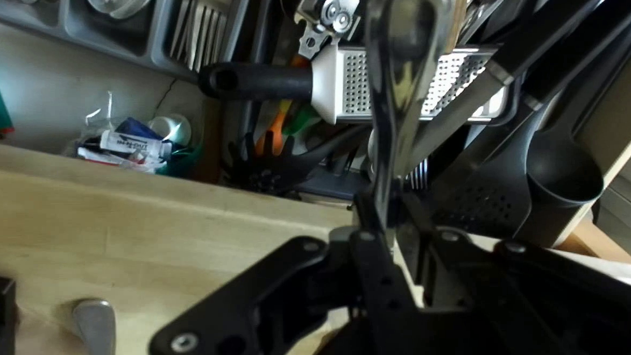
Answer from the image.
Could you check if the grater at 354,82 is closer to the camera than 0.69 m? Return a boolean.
True
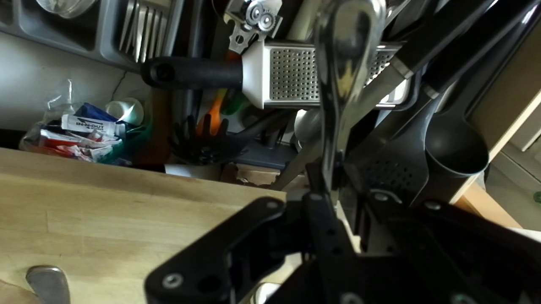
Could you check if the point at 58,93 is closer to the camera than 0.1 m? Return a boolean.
False
